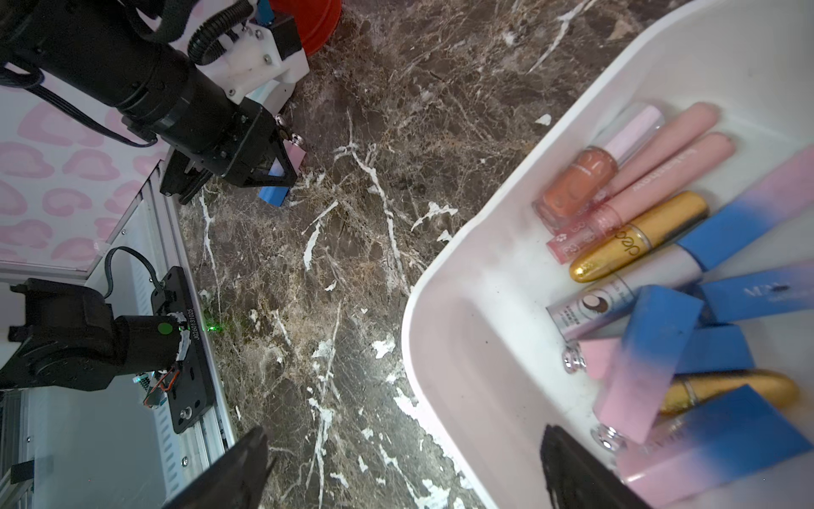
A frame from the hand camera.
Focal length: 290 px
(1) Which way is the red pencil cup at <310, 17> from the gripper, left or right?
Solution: Going by the photo, left.
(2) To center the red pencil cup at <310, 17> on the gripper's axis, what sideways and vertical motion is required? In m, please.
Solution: It's 0.111 meters left and 0.170 meters up.
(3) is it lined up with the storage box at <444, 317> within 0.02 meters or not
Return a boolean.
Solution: false
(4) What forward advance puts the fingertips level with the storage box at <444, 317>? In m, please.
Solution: Approximately 0.095 meters.
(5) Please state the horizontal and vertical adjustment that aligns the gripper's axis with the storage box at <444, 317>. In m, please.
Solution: Go 0.027 meters right and 0.035 meters down.
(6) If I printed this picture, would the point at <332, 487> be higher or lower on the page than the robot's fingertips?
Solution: The point at <332, 487> is lower in the picture.
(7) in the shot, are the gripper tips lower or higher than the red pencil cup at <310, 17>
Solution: The gripper tips are lower in the shot.
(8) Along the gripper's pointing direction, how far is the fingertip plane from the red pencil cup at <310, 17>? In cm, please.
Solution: Looks like 34.9 centimeters.
